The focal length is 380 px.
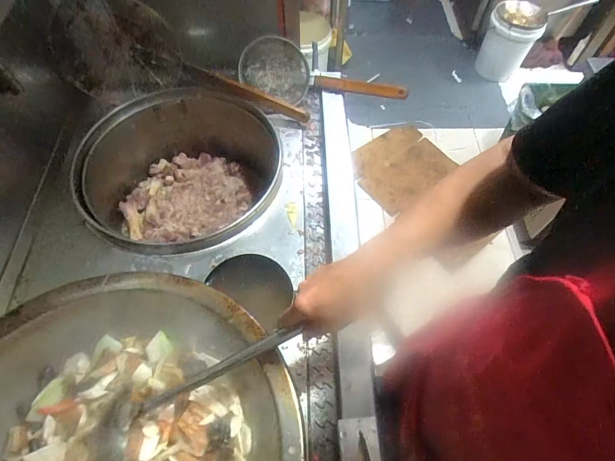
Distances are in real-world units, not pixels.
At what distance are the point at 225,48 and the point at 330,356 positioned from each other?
92.9cm

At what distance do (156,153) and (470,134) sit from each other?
1.580 metres

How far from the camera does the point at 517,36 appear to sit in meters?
1.900

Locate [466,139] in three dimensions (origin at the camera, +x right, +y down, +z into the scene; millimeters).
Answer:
(877, -499, 2010)

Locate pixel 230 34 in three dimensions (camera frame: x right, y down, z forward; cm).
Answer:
(-21.5, -56.1, 109.6)

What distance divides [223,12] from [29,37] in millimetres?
471

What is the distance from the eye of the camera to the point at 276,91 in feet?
3.572

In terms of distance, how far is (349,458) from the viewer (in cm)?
64.6

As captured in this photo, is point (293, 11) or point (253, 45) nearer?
point (253, 45)

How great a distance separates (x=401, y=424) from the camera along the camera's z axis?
633 mm

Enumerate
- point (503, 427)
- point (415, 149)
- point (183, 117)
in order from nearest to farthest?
point (503, 427)
point (183, 117)
point (415, 149)

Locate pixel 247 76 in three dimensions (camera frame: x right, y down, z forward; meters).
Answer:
(-0.168, -0.437, 1.088)

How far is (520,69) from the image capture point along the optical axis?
208.0cm

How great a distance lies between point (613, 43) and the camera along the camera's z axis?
195.6cm

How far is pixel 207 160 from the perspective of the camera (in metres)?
1.265

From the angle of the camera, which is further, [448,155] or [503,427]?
[448,155]

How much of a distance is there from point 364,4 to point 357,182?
1.347 meters

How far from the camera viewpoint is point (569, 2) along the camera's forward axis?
182.2cm

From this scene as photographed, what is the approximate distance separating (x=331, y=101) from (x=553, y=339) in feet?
2.658

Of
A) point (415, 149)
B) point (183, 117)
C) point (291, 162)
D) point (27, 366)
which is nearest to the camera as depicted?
point (27, 366)

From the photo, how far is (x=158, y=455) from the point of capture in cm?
56.3

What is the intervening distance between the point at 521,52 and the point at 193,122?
6.130ft
